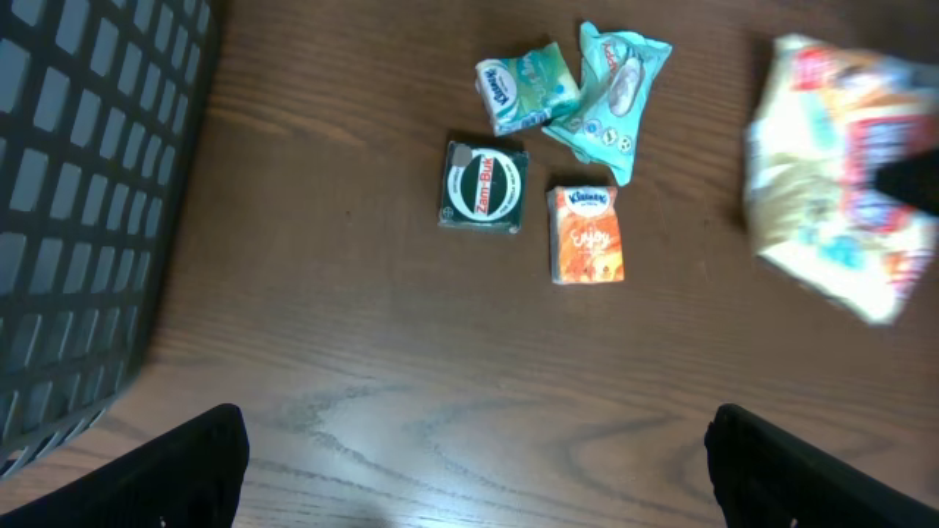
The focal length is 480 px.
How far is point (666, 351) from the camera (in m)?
0.390
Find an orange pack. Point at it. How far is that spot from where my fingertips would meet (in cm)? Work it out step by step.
Where the fingertips would meet: at (469, 433), depth ≈ 9.5 cm
Orange pack: at (584, 226), depth ≈ 35.6 cm
Ahead = object depth - fingertip depth = 35.6 - 9.5 = 26.1 cm
Right of the fingertips ≈ 8.4 cm
Down from the fingertips ≈ -6.2 cm
Straight-line distance = sqrt(ahead^2 + right^2 + down^2) = sqrt(26.1^2 + 8.4^2 + (-6.2)^2) = 28.1 cm
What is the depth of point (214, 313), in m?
0.360
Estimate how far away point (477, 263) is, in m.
0.381
